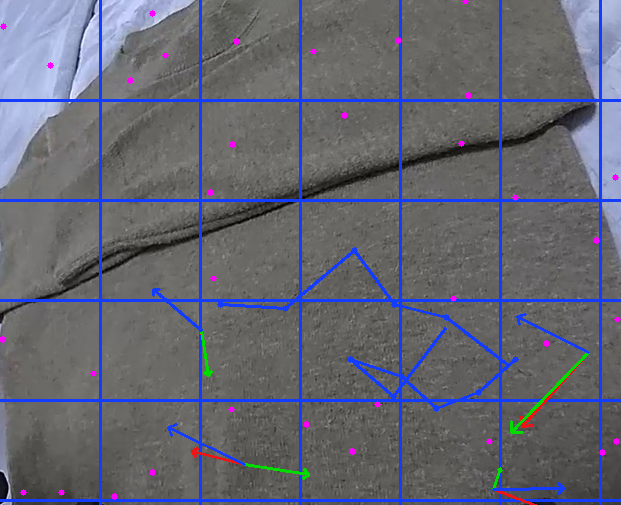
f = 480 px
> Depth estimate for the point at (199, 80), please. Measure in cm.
Approx. 32.2cm.
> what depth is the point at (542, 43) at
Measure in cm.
Approx. 23.2cm.
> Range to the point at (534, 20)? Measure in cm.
Approx. 23.9cm.
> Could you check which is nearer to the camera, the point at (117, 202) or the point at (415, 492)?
The point at (415, 492).
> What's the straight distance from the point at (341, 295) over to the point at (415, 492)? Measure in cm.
Approx. 9.6cm.
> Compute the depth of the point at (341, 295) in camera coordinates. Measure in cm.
Approx. 22.5cm.
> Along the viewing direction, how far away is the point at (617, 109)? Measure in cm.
Approx. 20.1cm.
